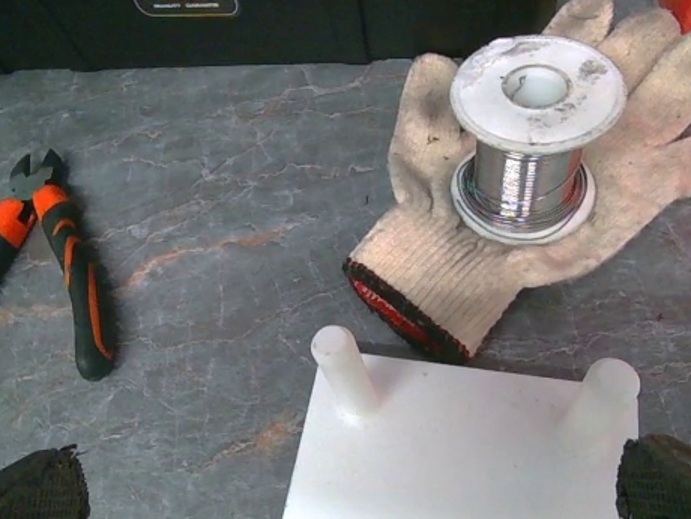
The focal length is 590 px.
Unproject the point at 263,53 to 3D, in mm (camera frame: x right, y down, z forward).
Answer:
(-48, -120, 341)

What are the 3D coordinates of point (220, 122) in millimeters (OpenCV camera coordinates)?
(-73, -79, 337)

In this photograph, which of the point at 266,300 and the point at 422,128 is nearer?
the point at 266,300

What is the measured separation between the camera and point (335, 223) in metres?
0.29

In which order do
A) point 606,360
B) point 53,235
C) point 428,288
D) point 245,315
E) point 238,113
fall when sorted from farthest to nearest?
point 238,113 > point 53,235 > point 245,315 > point 428,288 > point 606,360

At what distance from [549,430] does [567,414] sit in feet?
0.04

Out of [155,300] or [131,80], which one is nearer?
[155,300]

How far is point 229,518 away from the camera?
22.4cm

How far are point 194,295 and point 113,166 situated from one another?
0.11 m

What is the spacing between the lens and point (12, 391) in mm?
268

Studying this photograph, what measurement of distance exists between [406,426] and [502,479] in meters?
0.04

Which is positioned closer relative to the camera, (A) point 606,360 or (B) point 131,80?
(A) point 606,360

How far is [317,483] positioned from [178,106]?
0.24 m

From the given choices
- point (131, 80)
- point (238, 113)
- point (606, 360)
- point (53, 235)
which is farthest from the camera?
point (131, 80)

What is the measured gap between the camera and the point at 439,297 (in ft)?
0.80

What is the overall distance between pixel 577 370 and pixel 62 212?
0.26 metres

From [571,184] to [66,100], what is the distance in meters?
0.31

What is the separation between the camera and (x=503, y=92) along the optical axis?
225 millimetres

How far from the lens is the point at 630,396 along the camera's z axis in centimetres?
15.6

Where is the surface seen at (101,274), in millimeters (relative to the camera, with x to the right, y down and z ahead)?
(-125, 8, 295)

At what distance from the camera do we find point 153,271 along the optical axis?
0.955ft

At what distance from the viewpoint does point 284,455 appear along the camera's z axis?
9.21 inches

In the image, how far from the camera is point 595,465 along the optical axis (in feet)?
0.65
